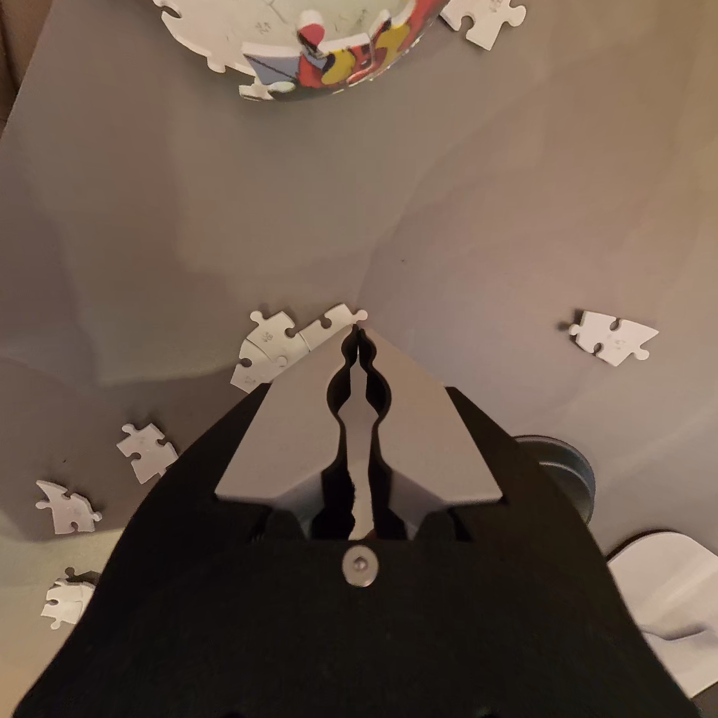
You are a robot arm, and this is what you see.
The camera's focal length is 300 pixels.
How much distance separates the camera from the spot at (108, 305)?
5.9 inches
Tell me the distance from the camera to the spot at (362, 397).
6.6 inches
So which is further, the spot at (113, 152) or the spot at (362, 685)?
the spot at (113, 152)
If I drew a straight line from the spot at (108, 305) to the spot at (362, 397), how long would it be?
5.4 inches
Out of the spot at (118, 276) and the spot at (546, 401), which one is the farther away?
the spot at (546, 401)
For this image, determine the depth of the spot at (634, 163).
5.3 inches
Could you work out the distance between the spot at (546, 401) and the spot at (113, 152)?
9.6 inches
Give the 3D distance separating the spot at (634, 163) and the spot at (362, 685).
8.0 inches
